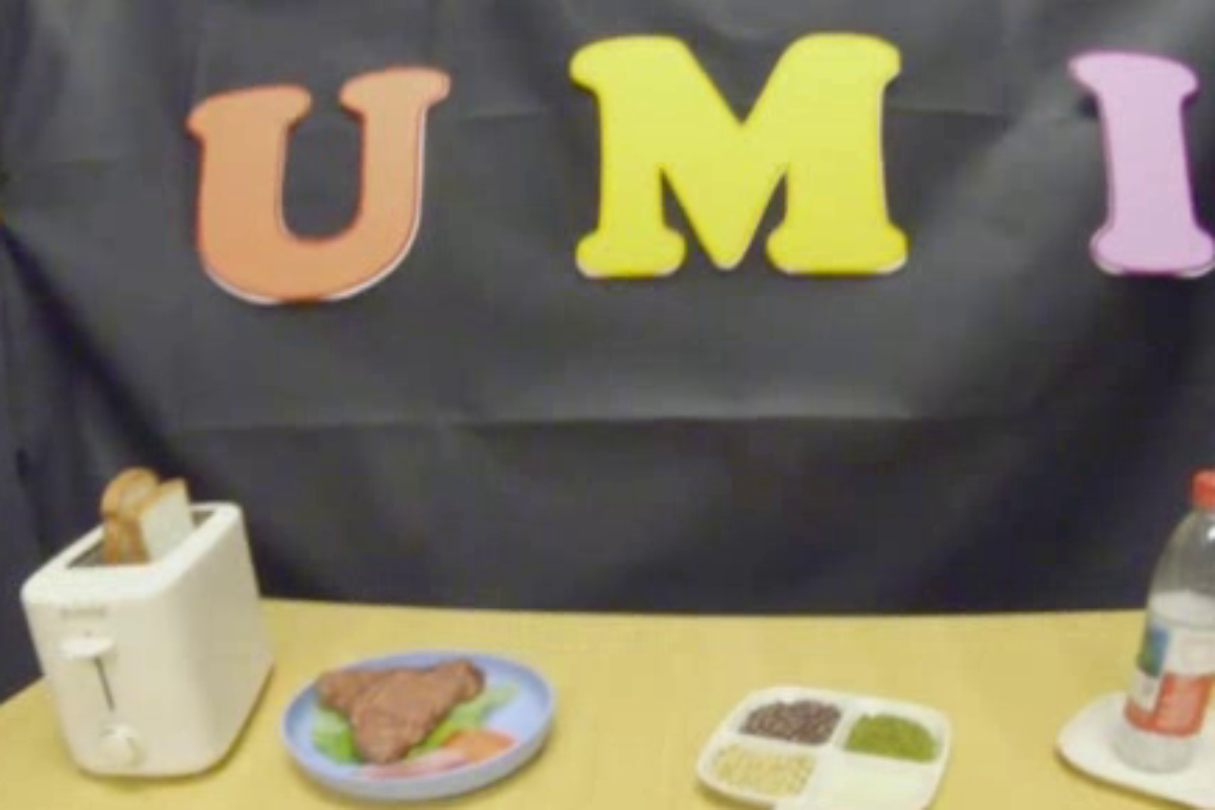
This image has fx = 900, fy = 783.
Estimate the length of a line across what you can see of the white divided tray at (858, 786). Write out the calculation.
Actual span ≈ 15.6 cm
Edge pixels: (702, 753), (945, 769)
Span in the image = sqrt((945 - 702)^2 + (769 - 753)^2) = 244 px
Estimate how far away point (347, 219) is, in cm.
86.6
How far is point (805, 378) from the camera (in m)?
0.900
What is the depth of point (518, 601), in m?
0.959
